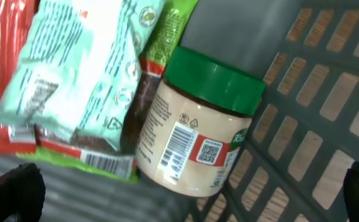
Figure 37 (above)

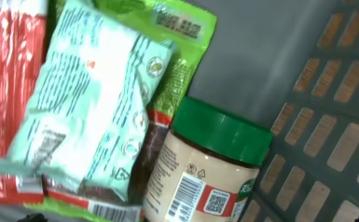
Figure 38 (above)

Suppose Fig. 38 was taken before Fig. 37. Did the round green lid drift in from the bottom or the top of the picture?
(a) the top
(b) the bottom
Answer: (b) the bottom
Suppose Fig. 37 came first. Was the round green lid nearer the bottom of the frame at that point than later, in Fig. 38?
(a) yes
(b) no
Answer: (b) no
